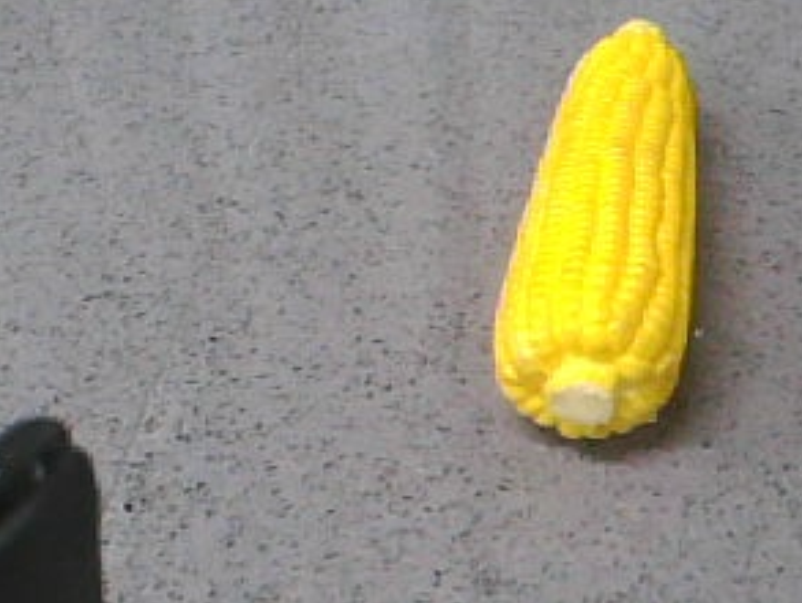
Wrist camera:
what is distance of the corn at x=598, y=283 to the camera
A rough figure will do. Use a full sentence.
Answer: From where the picture was taken, the corn at x=598, y=283 is about 0.34 m away.
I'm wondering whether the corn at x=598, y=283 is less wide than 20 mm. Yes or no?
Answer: no
